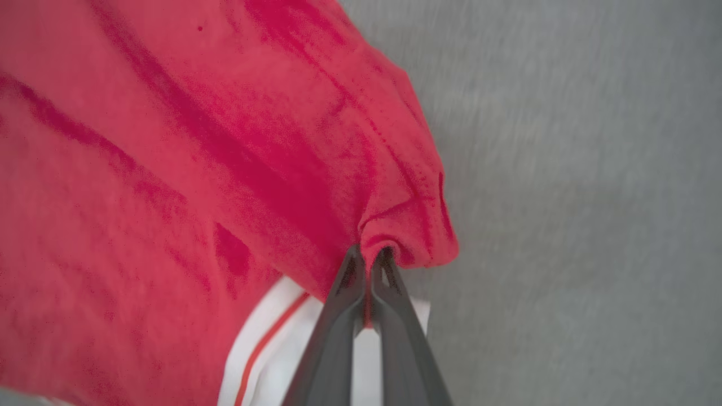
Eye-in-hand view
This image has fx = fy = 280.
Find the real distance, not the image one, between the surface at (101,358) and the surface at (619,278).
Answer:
around 26.9 centimeters
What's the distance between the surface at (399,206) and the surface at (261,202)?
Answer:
around 6.0 centimeters
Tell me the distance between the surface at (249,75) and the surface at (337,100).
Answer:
around 4.1 centimeters
